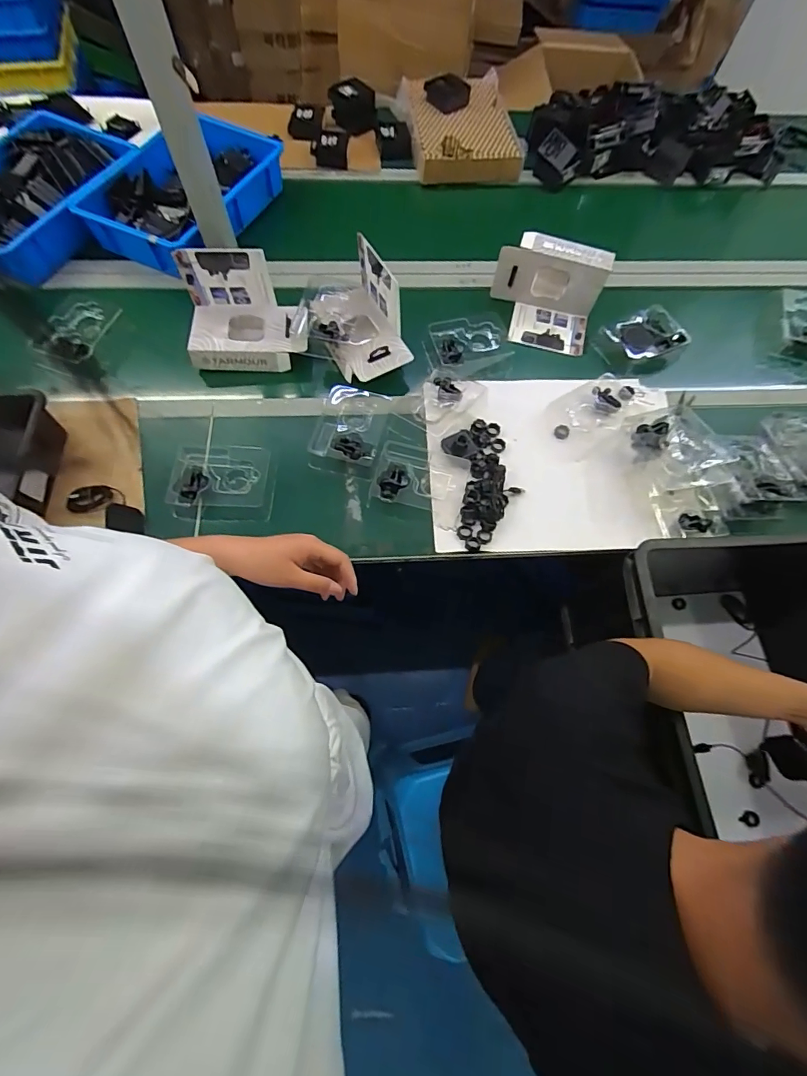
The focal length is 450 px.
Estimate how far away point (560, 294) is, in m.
0.869
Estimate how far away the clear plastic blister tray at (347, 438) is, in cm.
82.8
